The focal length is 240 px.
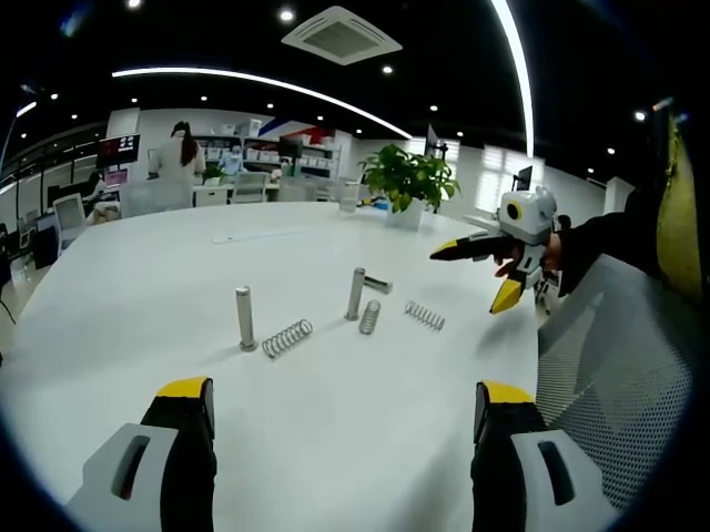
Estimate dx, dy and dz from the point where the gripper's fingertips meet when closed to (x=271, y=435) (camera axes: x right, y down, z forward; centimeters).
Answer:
(-5.3, 4.3, 0.2)

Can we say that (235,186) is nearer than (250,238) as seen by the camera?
No

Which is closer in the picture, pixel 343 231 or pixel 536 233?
pixel 536 233

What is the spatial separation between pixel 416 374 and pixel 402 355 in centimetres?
2.6

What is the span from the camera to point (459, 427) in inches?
5.31

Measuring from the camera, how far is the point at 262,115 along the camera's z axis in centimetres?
468.6

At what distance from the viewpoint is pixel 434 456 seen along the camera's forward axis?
0.371 ft

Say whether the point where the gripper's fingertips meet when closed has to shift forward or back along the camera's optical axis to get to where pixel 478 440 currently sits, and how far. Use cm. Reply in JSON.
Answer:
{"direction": "back", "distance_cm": 5.1}

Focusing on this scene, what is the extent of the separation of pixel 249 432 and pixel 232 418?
0.016 metres

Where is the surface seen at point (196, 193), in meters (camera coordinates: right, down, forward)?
(-1.872, -1.005, 2.315)

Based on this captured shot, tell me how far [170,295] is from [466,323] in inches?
15.36

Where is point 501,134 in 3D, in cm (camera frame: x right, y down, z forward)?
(322.6, -297.6, 351.4)

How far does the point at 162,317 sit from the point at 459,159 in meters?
5.953

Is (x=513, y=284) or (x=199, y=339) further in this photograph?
(x=513, y=284)

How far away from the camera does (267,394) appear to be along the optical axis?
14.9 centimetres

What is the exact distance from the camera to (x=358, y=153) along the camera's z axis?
6.316 metres

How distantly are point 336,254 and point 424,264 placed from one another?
19.2 centimetres

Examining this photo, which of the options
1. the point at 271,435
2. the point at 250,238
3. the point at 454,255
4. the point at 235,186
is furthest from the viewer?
the point at 235,186

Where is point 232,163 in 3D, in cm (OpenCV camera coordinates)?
(-225.0, -215.0, 374.5)

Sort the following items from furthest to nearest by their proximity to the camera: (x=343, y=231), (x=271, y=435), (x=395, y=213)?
1. (x=395, y=213)
2. (x=343, y=231)
3. (x=271, y=435)

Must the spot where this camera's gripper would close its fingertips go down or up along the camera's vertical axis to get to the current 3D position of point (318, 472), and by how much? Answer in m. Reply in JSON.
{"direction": "down", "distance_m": 0.056}

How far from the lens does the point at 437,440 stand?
125 millimetres

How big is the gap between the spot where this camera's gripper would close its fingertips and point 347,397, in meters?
0.055

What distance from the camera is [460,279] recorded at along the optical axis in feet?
1.423

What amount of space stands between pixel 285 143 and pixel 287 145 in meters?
0.065

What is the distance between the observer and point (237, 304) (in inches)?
6.70

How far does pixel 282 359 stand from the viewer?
186 mm
